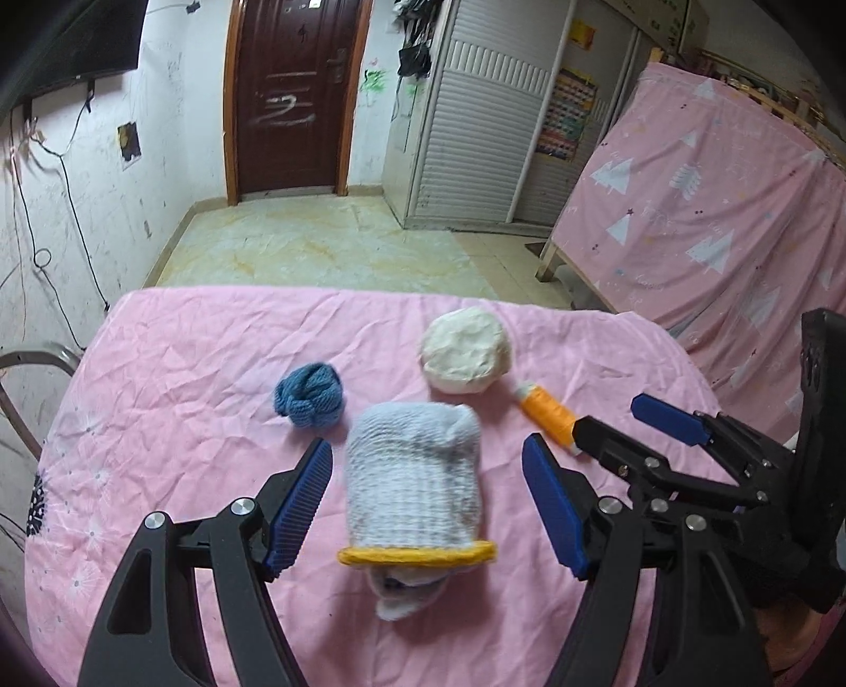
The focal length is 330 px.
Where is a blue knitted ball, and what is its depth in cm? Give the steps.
Pixel: (310, 397)
Edge pixels: (309, 364), (309, 427)
Span in the image = 427 − 364 = 63 px
Physical span ≈ 3.1 cm
Distance = focal length × physical span ÷ span in the image = 330 × 3.1 ÷ 63 = 16.2 cm
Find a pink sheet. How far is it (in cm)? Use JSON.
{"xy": [165, 420], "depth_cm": 14.0}
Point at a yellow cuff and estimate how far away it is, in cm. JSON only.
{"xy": [483, 551], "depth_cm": 9.1}
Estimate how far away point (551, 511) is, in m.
0.086
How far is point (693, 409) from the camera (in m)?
0.219
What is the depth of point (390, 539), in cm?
8.7
